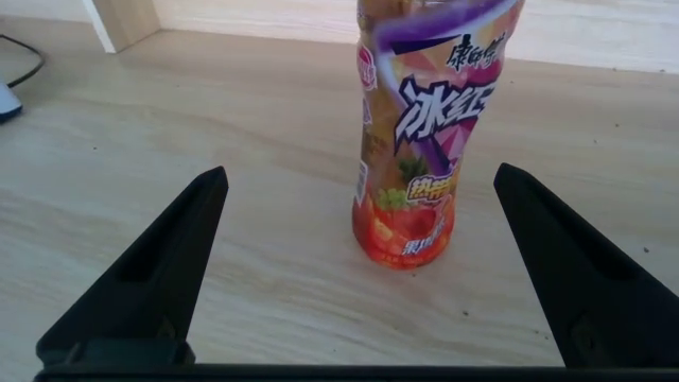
[INFO] distance from camera to the point at (634, 139) (m): 0.311
[INFO] distance from camera to the point at (234, 331) (m): 0.200
[INFO] distance from camera to the point at (167, 39) (m): 0.495
[INFO] distance from camera to the point at (578, 194) (m): 0.265
[INFO] distance from camera to the point at (483, 154) (m): 0.296
[INFO] distance from camera to the point at (146, 157) (m): 0.309
[INFO] the point at (604, 149) z-depth (m): 0.301
[INFO] est. distance the point at (167, 39) to the point at (146, 157) (m): 0.274
